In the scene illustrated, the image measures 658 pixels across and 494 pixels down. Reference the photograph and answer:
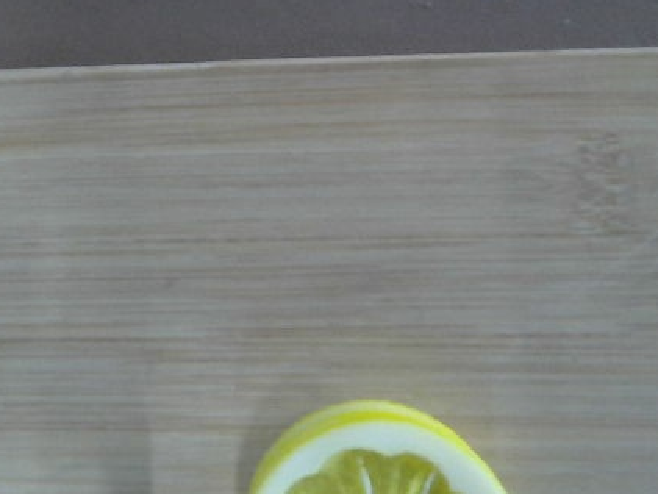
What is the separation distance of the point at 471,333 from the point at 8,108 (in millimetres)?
126

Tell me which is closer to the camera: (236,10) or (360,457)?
(360,457)

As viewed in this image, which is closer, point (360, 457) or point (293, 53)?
point (360, 457)

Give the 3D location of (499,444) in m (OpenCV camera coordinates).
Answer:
(0.040, 0.047, 0.175)

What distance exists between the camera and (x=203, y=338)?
176 mm

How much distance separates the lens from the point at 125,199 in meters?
0.18

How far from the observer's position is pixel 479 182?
0.566 feet

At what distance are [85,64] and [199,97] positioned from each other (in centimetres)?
4.0

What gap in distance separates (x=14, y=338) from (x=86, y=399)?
0.077ft

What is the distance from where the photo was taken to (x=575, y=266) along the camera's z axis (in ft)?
0.57

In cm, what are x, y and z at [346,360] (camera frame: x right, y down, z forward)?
(0.4, 2.7, 17.6)

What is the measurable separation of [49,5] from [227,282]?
9.1 cm

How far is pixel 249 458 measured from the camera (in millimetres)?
177

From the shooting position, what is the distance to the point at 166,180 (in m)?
0.17

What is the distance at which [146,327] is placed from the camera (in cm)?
17.7

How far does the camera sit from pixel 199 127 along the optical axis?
0.572 feet

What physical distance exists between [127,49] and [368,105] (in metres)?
0.07

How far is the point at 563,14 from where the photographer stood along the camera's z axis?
0.18 meters

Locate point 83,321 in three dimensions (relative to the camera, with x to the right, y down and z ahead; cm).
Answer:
(-6.1, 1.8, 17.7)

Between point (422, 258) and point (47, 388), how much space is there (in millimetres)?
98
